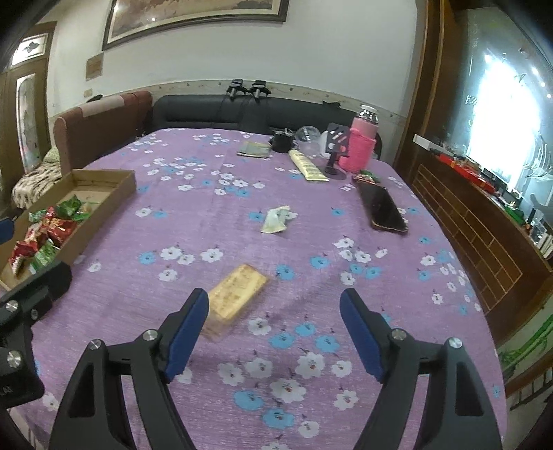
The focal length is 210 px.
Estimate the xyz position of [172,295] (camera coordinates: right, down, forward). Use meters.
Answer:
(-0.103, 0.061, 0.189)

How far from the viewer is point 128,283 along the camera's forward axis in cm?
18.6

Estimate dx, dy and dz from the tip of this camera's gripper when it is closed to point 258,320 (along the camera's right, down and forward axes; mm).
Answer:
(-17, 43, 55)

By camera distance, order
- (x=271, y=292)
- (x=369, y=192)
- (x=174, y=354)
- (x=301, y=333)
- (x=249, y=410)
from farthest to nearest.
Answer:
(x=369, y=192) → (x=271, y=292) → (x=301, y=333) → (x=249, y=410) → (x=174, y=354)

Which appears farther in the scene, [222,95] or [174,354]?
[222,95]

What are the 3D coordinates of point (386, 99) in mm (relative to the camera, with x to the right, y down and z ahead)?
(941, -1140, 1345)

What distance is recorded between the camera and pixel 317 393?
0.133m

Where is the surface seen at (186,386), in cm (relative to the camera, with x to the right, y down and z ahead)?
(-7.0, 11.8, 12.4)

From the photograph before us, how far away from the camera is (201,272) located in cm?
21.8

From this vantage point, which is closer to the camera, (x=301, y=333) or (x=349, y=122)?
(x=301, y=333)

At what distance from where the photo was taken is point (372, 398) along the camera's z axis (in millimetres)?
126

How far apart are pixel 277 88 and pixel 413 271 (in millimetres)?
1683

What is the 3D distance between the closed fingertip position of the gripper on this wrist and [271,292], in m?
0.086

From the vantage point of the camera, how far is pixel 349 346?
0.168 metres

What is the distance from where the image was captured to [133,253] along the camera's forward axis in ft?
0.722

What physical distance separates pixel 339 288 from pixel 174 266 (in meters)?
0.187

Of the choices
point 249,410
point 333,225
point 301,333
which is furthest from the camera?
point 333,225

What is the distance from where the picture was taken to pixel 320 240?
28.9cm

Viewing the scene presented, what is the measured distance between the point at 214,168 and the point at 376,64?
1.747 metres

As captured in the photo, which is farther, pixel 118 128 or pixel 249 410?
pixel 118 128

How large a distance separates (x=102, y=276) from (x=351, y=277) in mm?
299

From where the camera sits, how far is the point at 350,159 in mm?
486

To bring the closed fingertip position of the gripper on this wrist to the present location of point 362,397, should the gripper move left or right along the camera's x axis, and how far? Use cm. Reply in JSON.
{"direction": "right", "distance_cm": 7.2}

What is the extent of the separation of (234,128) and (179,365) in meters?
1.556

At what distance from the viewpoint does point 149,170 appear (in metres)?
0.394

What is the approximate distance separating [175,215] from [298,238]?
182mm

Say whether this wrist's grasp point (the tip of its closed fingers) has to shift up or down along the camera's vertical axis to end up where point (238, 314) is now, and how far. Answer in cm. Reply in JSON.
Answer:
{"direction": "down", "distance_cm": 3.7}
